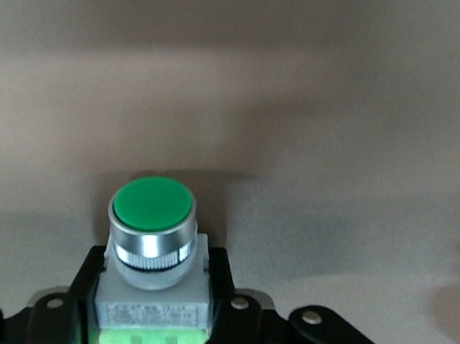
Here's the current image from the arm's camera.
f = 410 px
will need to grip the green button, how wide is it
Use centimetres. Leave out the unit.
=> 2.4
